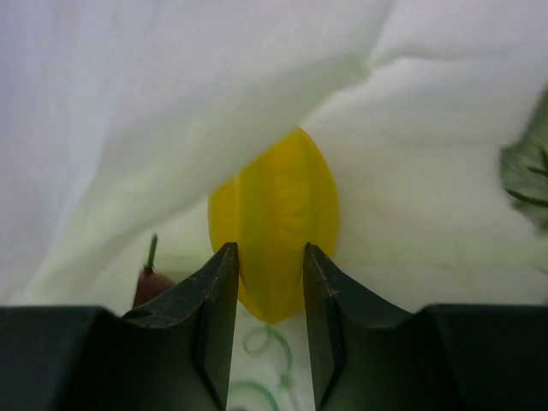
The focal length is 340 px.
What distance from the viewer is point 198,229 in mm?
218

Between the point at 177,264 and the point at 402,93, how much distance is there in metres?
0.169

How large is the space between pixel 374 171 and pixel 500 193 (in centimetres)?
5.7

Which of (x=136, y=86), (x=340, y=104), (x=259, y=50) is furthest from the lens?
(x=136, y=86)

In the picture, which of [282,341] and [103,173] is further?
[103,173]

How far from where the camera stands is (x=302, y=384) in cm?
15.5

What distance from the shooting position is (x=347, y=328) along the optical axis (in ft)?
0.208

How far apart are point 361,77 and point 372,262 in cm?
11.2

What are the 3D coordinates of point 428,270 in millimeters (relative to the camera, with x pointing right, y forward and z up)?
(70, 149, -29)

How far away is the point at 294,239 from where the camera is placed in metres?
0.137

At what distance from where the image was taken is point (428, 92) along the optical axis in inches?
7.03

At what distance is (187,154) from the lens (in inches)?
9.67

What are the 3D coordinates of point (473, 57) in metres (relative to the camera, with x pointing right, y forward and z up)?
(0.105, 0.174, 0.076)

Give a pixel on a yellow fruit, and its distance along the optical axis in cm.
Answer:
(274, 214), 13.5 cm

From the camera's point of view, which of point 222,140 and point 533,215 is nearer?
point 533,215

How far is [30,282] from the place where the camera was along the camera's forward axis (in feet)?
0.926

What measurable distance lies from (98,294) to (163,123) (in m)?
0.140

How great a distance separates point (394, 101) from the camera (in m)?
0.186
